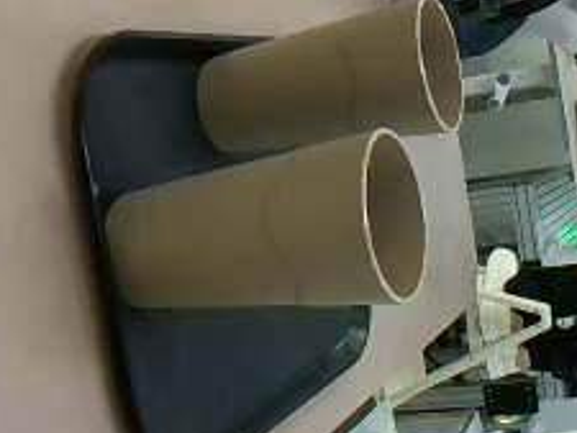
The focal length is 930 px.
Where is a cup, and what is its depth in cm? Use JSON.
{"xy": [373, 70], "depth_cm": 51.7}
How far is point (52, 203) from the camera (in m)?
0.44
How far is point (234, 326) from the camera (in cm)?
61.0
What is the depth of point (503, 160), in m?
2.42
